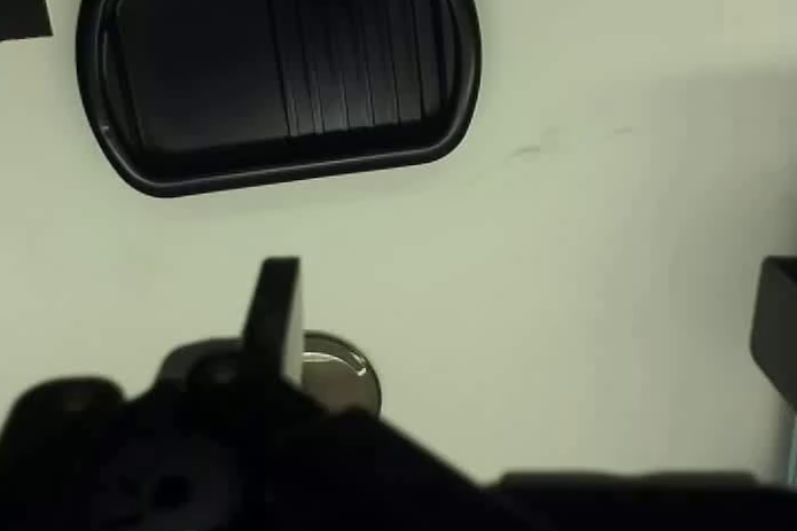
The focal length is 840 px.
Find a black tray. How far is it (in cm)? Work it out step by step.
Position in the image: (278, 59)
Endpoints: (81, 87), (478, 37)
Span in pixels = √((478 − 81)² + (87 − 37)²) = 400 px
True span ≈ 25.6 cm
Depth = focal length × true span / span in pixels = 840 × 25.6 / 400 = 53.8 cm
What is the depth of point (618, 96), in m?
0.583
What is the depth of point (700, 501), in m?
0.093
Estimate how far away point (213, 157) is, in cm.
56.7
